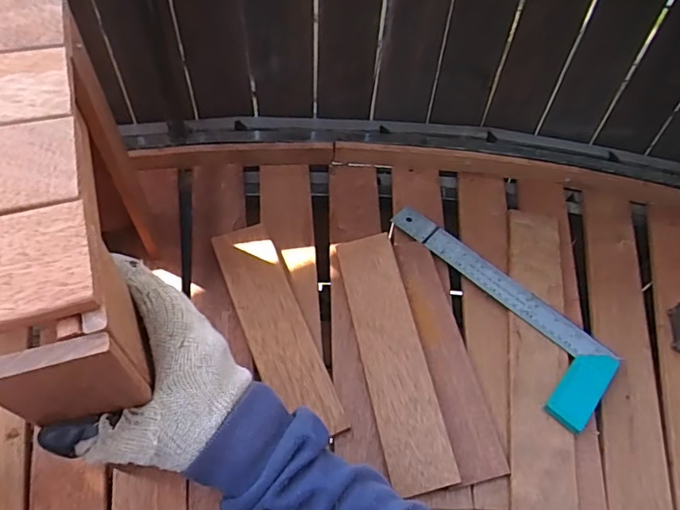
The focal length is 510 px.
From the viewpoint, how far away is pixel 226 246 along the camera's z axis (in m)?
0.591

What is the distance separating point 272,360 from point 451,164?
1.198ft

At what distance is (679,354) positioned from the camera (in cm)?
57.8

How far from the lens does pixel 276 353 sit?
20.88 inches

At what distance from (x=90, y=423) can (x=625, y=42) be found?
695 mm

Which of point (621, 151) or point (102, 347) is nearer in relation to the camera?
point (102, 347)

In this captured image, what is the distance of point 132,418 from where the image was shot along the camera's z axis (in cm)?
32.7

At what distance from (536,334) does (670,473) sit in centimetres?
18.6

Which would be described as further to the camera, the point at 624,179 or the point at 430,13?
the point at 624,179

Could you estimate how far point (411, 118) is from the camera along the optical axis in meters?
0.708

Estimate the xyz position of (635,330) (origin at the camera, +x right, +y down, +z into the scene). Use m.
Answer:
(0.345, 0.088, 0.581)

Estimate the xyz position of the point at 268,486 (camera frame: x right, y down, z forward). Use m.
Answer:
(-0.048, 0.156, 0.343)

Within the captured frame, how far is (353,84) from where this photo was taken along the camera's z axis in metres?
0.666

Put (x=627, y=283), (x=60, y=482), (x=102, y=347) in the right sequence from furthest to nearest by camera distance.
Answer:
1. (x=627, y=283)
2. (x=60, y=482)
3. (x=102, y=347)

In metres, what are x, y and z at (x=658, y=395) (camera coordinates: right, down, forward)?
(0.354, 0.156, 0.552)

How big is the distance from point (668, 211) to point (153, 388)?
0.713 meters

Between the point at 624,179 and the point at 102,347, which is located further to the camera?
the point at 624,179

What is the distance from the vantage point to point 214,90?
65.3 cm

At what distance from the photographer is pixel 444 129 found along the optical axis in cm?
70.8

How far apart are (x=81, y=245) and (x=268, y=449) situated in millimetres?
184

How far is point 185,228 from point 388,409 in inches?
12.76

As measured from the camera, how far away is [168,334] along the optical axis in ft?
1.135

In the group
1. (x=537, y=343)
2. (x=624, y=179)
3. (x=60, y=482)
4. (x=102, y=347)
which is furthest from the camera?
(x=624, y=179)
